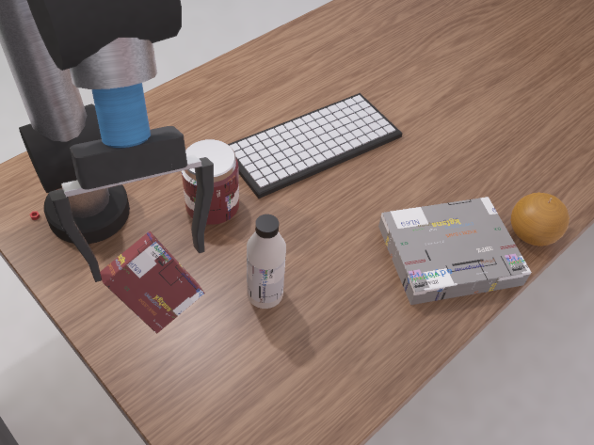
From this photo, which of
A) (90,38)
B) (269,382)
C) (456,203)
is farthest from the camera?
(456,203)

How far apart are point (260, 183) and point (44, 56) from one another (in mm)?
394

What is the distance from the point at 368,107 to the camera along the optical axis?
117.4cm

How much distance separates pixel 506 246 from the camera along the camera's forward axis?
95.7cm

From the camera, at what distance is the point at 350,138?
1.118 m

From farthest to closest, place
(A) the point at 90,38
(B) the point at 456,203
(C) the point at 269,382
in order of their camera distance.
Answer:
(B) the point at 456,203
(C) the point at 269,382
(A) the point at 90,38

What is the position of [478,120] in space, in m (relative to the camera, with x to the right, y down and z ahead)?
(0.340, -0.191, 1.193)

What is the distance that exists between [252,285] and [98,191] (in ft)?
0.904

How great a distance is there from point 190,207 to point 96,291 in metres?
0.190

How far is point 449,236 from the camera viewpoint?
0.963 m

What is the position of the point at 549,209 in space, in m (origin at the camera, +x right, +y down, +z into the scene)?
(0.377, -0.020, 0.956)

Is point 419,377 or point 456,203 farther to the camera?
point 456,203

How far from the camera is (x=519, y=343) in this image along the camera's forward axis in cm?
165.6

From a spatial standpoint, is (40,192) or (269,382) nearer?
(269,382)

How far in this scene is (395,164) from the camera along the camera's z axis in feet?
3.633

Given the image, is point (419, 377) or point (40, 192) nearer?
point (419, 377)

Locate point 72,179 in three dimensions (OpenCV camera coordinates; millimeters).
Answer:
(-313, -60, 867)

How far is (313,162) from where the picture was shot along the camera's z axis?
1.075 meters

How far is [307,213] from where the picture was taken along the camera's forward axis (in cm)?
102.4

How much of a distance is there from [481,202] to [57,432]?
3.532 feet

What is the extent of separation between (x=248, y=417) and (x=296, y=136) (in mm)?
511

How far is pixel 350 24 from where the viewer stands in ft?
4.509

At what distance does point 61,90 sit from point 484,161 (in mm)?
714
